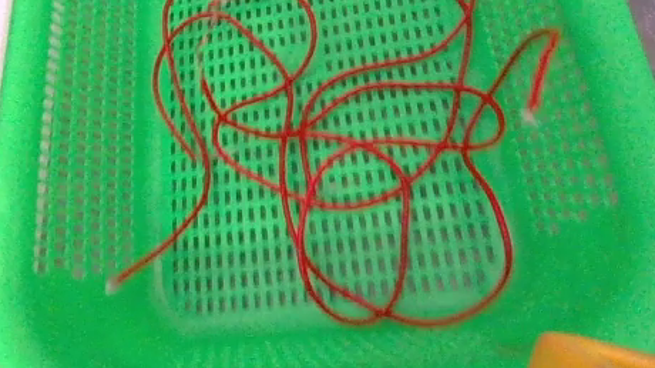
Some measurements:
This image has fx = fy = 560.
<question>Is the green basket @ <211, 345> located left of the jaws in this frame? Yes or no?</question>
<answer>Yes</answer>
<question>Would the fingertips go beyond being level with the green basket @ <211, 345> if the gripper moved 6.4 centimetres the way it points? Yes or no?</question>
<answer>No</answer>
